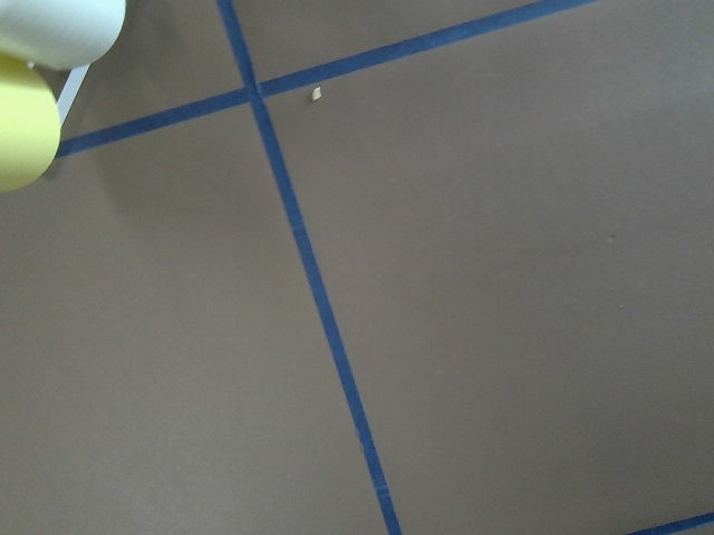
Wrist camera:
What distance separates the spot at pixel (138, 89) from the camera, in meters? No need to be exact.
0.34 m

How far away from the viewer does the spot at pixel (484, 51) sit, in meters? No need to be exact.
0.33 m

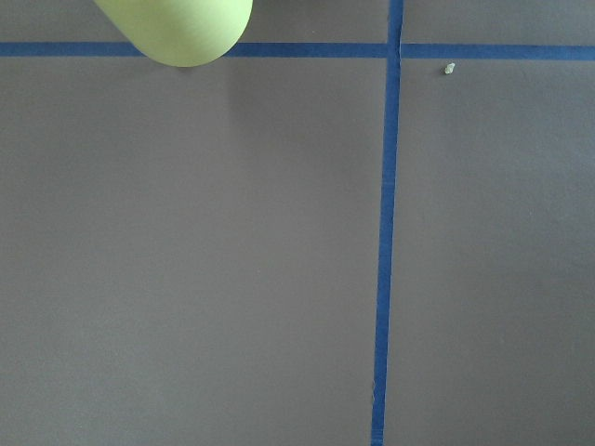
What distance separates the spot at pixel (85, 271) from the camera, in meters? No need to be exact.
0.34 m

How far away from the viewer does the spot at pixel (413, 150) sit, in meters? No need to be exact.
0.31 m

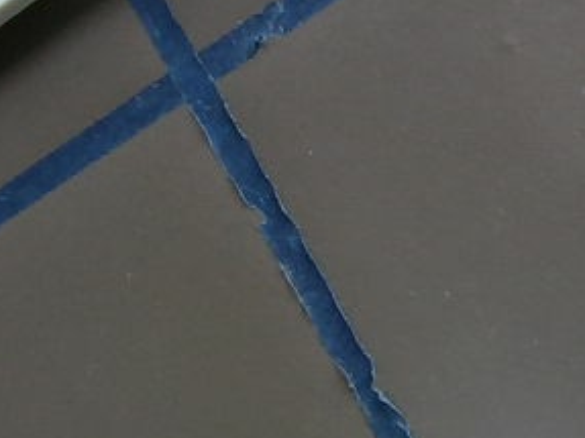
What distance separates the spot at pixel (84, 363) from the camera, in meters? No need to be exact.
0.28 m

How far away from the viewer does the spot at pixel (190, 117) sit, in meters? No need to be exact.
0.28 m

